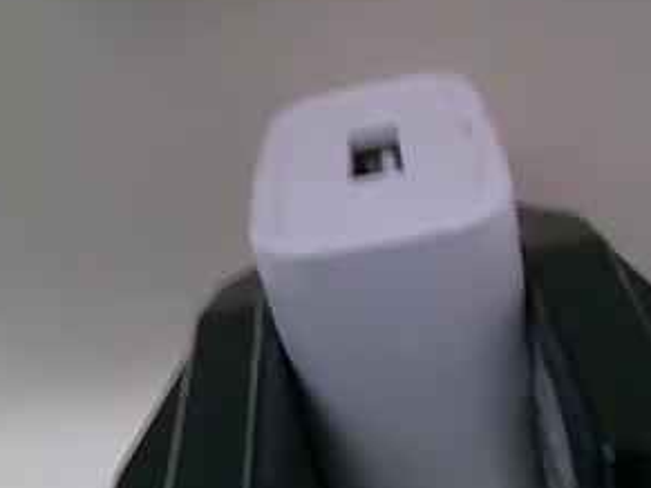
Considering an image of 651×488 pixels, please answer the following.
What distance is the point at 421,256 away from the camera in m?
0.068

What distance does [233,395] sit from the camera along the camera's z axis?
0.068 metres

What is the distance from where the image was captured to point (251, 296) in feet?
0.259

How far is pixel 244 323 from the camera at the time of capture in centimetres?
7.5

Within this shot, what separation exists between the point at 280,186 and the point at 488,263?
0.71 inches

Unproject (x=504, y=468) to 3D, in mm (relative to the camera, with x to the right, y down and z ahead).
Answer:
(15, 19, 77)

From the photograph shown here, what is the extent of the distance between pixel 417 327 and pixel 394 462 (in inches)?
0.52

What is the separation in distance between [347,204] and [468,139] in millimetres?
12

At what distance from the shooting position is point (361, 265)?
0.068m

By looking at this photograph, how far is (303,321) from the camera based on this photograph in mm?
71

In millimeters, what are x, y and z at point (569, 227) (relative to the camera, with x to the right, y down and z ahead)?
(22, -2, 80)

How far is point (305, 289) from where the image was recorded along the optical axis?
7.0 centimetres

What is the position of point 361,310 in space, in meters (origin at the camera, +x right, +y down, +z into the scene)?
(0.003, 0.005, 0.070)

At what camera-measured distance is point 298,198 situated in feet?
0.237

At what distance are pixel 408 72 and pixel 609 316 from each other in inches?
1.48

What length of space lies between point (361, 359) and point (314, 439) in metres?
0.010

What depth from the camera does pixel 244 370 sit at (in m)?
0.070
